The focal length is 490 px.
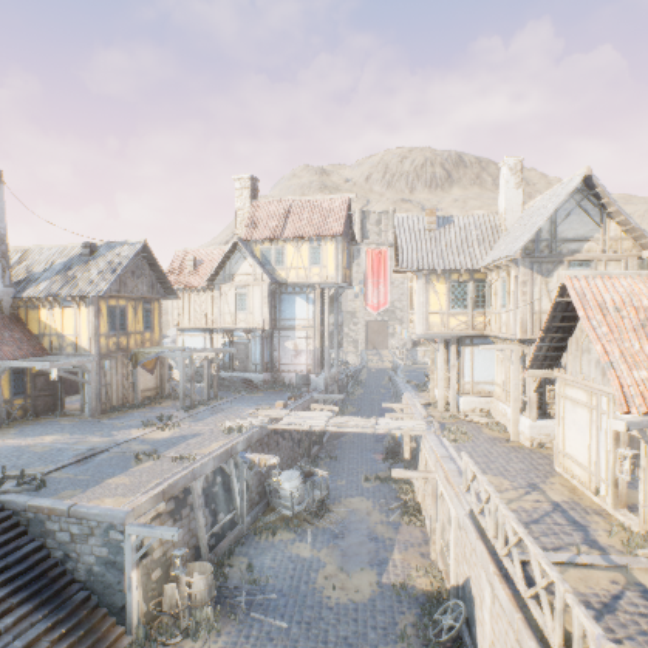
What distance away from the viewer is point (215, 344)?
117 ft

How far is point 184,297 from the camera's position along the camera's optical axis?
1407 inches

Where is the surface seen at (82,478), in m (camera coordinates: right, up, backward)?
(-7.42, -4.75, -14.75)

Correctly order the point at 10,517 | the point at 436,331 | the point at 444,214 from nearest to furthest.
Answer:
the point at 10,517
the point at 436,331
the point at 444,214

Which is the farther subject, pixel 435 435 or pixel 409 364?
pixel 409 364

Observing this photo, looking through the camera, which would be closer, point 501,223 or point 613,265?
point 613,265

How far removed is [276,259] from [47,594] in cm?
2397

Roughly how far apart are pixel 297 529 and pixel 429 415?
861 cm

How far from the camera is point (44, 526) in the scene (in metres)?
12.8

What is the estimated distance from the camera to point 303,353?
33.0m

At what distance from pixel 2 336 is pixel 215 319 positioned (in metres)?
13.4

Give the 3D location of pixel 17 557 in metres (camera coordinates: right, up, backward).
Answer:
(-7.71, -5.87, -11.98)

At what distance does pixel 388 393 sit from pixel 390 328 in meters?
27.1

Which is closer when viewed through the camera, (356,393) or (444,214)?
(444,214)

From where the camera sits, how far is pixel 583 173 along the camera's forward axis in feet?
58.2

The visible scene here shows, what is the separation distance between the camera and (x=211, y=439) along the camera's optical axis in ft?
63.5

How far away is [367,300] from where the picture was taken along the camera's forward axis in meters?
66.7

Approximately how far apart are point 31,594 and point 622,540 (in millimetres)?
13559

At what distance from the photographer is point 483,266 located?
22.0 metres

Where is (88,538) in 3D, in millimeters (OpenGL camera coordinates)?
(-6094, -5561, -12416)

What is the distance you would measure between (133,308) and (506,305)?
18.7 m

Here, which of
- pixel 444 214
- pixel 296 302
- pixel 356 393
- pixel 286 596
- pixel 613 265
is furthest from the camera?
pixel 356 393

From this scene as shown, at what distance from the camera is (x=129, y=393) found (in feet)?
85.6
